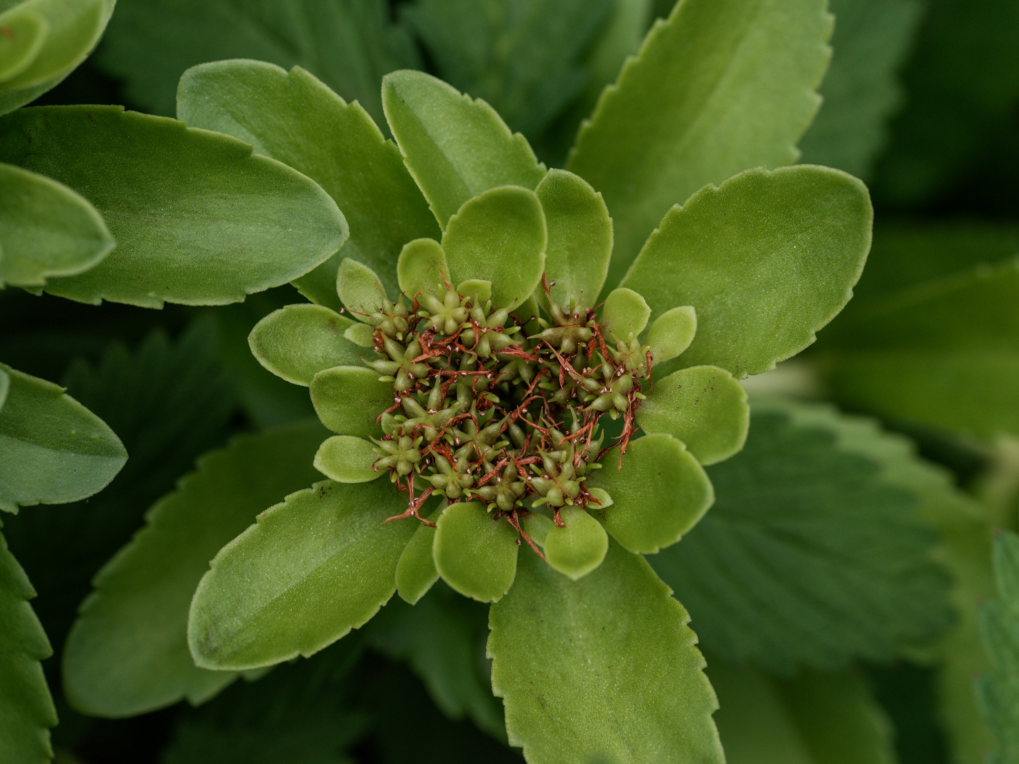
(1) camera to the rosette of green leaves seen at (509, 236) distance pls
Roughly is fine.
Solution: 0.17 m.
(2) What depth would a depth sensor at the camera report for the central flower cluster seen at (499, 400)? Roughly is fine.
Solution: 0.18 m.
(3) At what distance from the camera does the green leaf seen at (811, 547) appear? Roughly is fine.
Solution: 0.24 m.
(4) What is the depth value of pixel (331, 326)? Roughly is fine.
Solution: 0.18 m.
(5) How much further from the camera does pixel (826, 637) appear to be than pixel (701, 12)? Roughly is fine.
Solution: 0.05 m.
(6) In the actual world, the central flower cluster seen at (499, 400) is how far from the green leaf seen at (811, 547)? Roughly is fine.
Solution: 0.09 m.
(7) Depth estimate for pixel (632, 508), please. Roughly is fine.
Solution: 0.17 m.
